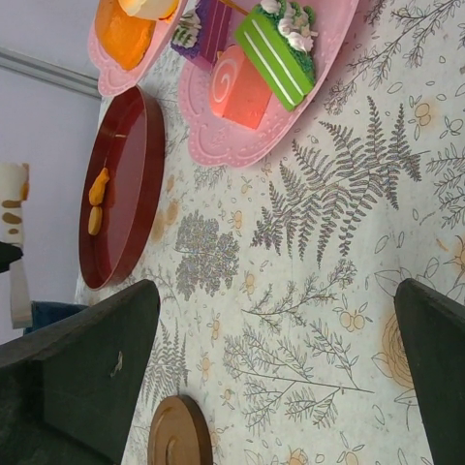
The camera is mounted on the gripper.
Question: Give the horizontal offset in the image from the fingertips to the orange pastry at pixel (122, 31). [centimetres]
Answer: left 10.9 centimetres

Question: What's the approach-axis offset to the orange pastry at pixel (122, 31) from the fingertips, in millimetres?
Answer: 215 millimetres

